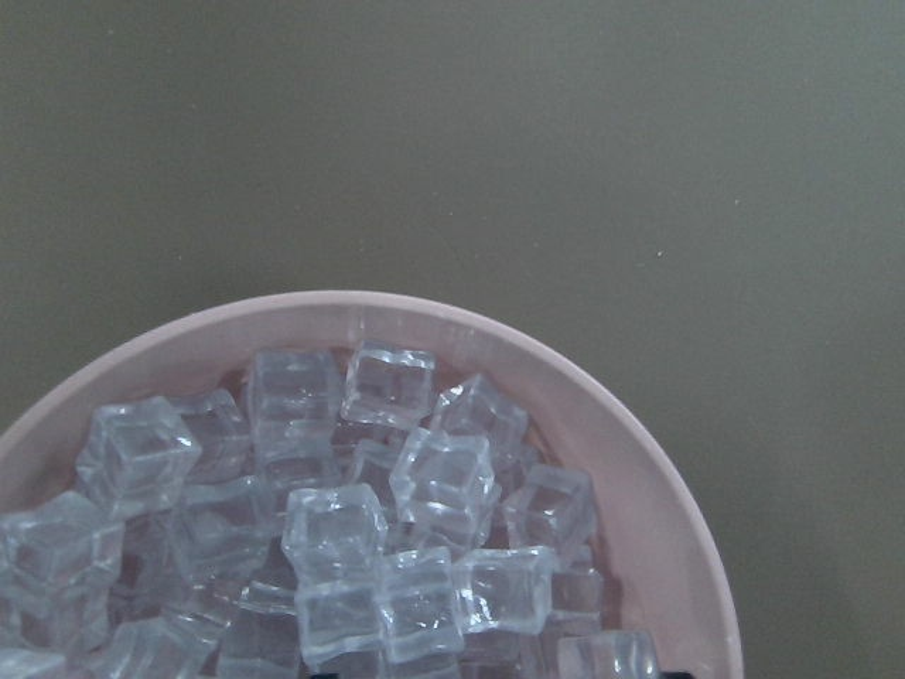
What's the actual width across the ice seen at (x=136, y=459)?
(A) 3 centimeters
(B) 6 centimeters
(A) 3 centimeters
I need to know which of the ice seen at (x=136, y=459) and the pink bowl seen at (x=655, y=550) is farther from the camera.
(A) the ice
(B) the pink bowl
(B) the pink bowl
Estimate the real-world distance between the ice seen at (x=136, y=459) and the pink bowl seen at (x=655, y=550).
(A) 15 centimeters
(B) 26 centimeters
(A) 15 centimeters
